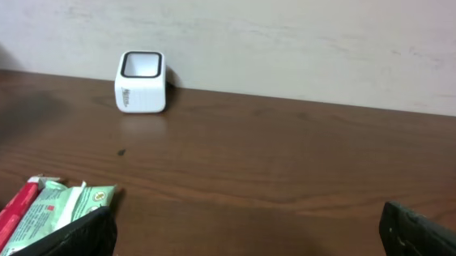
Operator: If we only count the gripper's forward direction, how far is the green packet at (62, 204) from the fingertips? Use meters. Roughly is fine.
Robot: 0.14 meters
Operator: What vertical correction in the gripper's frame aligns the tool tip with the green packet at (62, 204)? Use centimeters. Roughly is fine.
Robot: 11 centimeters down
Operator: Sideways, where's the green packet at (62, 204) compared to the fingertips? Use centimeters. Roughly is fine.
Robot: 19 centimeters to the left
